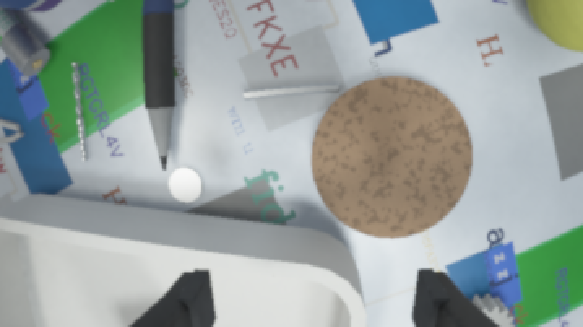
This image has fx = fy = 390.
The side of the gripper that the coin near (x=185, y=184) is on is the left.
The straight-line distance between the gripper tips and pixel (x=354, y=287) is two inches.
Depth aside, aligning with the tray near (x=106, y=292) needs a move of five inches left and two inches down.
Seen from the wrist camera, the drill bit near (x=80, y=113) is offset from the fingertips by five inches left.
In the gripper's forward direction, the gap from the tips to the drill bit near (x=80, y=113) measures three inches.
Centering the claw on the driver bit near (x=291, y=90) means moving it zero inches left and three inches up.
The horizontal offset in the image from the tool tip to pixel (x=17, y=296) is nine inches left.
